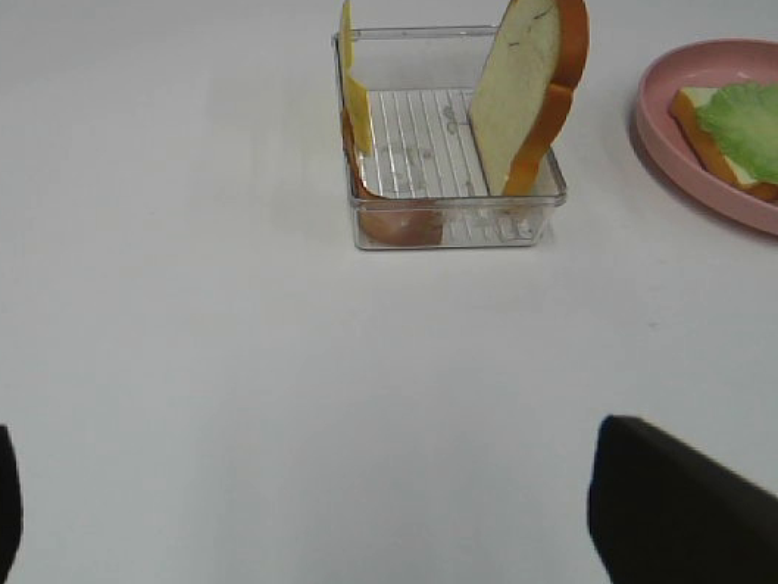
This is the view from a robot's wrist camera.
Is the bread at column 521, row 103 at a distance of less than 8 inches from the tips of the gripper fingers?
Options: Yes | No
No
